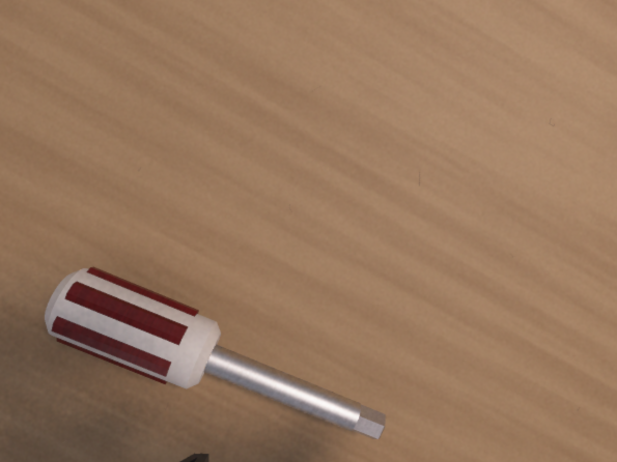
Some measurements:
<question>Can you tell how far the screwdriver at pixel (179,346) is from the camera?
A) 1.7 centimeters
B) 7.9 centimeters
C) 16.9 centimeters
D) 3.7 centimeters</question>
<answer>C</answer>
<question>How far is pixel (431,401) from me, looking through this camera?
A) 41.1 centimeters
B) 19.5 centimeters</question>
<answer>B</answer>
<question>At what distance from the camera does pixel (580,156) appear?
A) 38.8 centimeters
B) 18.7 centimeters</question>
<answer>B</answer>
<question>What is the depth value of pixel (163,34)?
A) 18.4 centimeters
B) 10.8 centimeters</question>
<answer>A</answer>
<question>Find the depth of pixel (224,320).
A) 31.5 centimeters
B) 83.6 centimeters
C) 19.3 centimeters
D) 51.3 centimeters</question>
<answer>C</answer>
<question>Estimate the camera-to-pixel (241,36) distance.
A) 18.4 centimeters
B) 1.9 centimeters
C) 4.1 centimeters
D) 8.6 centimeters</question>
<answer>A</answer>
